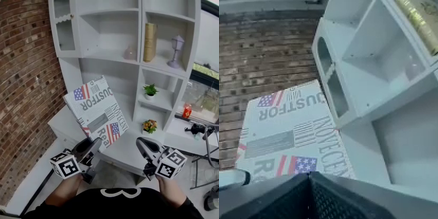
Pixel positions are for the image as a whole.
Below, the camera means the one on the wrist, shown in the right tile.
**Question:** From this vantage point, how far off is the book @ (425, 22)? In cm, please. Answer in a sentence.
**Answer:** The book @ (425, 22) lies at roughly 35.5 centimetres from the camera.

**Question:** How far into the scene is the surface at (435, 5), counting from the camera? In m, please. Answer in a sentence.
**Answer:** Measured from the camera, the surface at (435, 5) is 0.412 metres away.

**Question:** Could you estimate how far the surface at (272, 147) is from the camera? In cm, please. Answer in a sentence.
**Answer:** Looking through the camera, the surface at (272, 147) is about 23.7 centimetres away.

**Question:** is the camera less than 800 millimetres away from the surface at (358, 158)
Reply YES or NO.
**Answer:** NO

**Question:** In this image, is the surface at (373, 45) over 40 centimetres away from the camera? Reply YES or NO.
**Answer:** YES

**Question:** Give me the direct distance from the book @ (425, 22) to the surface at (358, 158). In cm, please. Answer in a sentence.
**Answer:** Measured in 3D, the distance from the book @ (425, 22) to the surface at (358, 158) is 80.4 centimetres.

